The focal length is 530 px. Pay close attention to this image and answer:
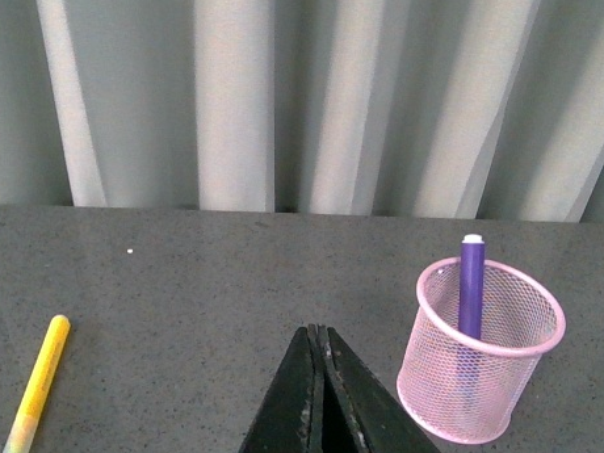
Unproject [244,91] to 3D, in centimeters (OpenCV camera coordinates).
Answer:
(-5.7, -13.2, 51.2)

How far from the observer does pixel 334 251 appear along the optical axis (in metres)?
0.551

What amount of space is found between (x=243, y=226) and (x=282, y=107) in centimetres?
13.6

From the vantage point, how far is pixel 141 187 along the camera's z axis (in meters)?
0.587

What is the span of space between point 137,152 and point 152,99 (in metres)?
0.061

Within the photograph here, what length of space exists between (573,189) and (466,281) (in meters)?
0.330

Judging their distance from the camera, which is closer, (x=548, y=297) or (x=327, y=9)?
(x=548, y=297)

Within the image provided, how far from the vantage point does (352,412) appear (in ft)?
0.245

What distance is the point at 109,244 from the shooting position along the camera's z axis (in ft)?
1.727

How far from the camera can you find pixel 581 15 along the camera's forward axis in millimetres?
539

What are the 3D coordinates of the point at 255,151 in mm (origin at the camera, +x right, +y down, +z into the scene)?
(-50, -79, 555)

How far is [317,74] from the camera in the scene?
0.543 m

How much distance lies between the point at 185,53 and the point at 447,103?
27.5 centimetres

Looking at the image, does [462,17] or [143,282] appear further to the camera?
[462,17]

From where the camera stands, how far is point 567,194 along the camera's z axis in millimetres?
623

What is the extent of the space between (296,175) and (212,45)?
18.5cm

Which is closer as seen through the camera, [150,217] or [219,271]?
[219,271]

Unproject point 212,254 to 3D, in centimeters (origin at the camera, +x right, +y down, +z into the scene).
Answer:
(-9.2, 2.8, 52.8)

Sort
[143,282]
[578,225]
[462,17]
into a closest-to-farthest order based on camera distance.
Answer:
[143,282]
[462,17]
[578,225]

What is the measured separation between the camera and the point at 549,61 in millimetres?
576

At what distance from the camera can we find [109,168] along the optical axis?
553 millimetres

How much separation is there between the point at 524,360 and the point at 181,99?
416 mm

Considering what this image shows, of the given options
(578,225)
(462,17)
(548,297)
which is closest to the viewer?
(548,297)
